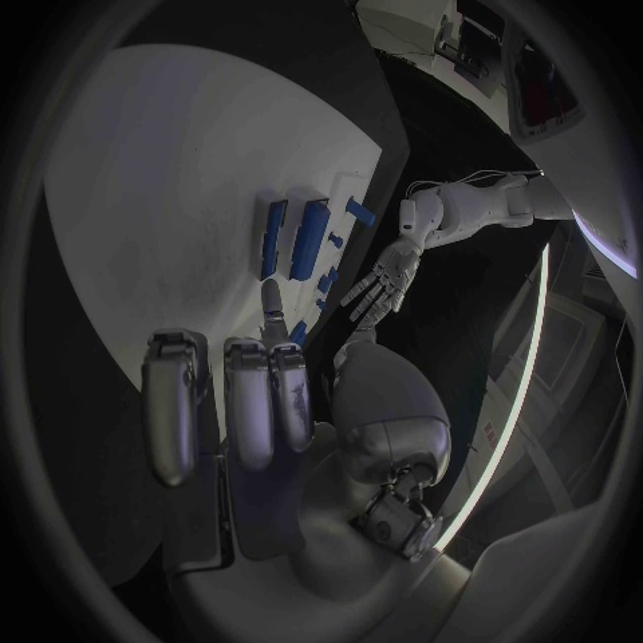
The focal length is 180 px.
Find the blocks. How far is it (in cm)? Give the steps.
Location: (310, 237)
Edge pixels: (296, 236), (320, 243)
Size in pixels = sqrt((320 - 296)**2 + (243 - 236)**2) = 25 px
Real size ~ 2.4 cm
Distance = focal length * real size / size in pixels = 180 * 2.4 / 25 = 17.3 cm
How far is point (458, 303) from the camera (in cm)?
72.6
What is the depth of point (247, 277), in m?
0.169
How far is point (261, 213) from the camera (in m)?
0.135
